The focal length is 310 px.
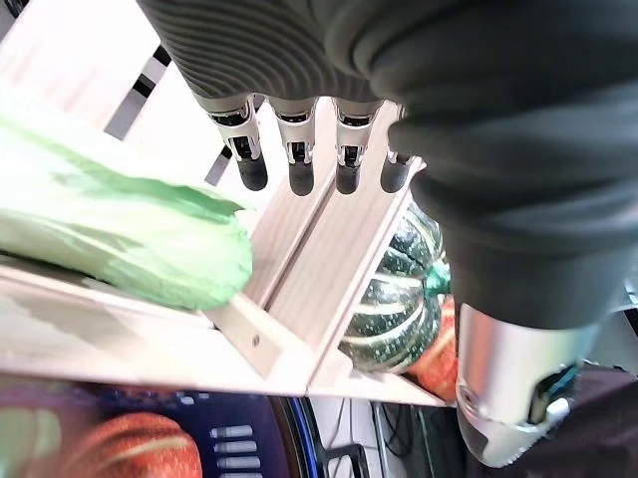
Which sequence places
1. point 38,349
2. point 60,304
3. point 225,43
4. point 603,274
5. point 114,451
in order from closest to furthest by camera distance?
point 603,274 < point 225,43 < point 38,349 < point 60,304 < point 114,451

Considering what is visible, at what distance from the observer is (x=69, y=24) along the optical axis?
18.6 centimetres

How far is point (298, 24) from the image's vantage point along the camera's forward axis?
0.061 meters

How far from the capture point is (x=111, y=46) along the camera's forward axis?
0.661 feet

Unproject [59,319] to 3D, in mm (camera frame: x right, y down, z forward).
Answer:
(-115, 27, 136)

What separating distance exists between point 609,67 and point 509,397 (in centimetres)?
5.8

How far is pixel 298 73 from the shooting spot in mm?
78

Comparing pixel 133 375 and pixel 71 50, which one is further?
pixel 71 50

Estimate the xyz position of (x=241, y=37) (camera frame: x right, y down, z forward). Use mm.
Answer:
(-17, -47, 66)

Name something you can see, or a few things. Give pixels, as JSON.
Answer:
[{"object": "dark green striped squash", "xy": [393, 309]}]

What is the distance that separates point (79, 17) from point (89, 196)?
0.124m

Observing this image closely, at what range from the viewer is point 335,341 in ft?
0.737

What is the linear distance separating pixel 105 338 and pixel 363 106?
0.149 metres

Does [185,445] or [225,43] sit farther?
[185,445]

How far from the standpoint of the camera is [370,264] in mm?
229

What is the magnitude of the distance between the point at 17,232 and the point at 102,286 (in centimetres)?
5.2

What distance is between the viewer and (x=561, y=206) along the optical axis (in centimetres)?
4.6

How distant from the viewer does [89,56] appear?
7.74 inches
